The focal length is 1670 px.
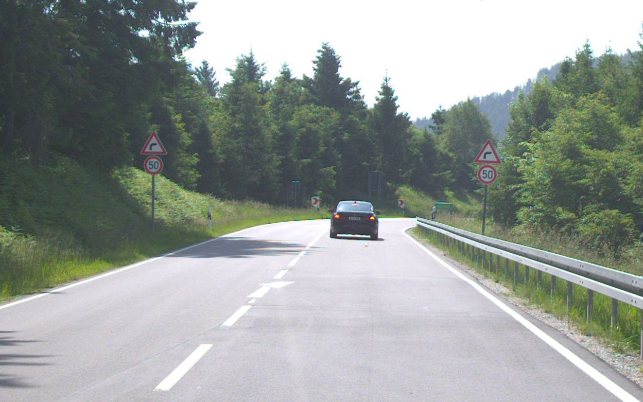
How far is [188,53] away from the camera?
68.4m

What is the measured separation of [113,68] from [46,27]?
10.6 m

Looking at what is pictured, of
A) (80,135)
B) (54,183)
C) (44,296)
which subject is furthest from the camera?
(80,135)

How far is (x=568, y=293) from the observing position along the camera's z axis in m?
23.8

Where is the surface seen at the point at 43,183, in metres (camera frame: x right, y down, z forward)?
(-7.90, -0.49, 47.56)

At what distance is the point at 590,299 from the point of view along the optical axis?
22235mm

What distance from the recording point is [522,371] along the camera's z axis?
14.7 metres

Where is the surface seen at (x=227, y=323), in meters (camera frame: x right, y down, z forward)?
(-1.11, 1.43, 19.67)

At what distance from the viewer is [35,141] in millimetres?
52915

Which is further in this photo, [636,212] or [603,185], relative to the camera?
[603,185]

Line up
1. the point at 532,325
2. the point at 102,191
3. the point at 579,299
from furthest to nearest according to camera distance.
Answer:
1. the point at 102,191
2. the point at 579,299
3. the point at 532,325

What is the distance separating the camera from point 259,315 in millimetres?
20734

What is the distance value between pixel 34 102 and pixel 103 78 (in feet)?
54.5

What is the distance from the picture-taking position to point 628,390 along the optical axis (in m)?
13.2

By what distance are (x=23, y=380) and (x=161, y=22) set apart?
52.6 m

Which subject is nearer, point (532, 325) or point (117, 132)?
point (532, 325)

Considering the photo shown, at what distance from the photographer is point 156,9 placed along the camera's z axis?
214ft

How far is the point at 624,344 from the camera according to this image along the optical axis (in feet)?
57.4

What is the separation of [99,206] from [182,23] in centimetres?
1879

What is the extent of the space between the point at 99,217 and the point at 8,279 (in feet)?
69.2

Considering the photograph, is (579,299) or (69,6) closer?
(579,299)

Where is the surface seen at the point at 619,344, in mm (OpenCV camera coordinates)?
(3147, 1507, 17500)

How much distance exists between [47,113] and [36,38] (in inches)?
97.1
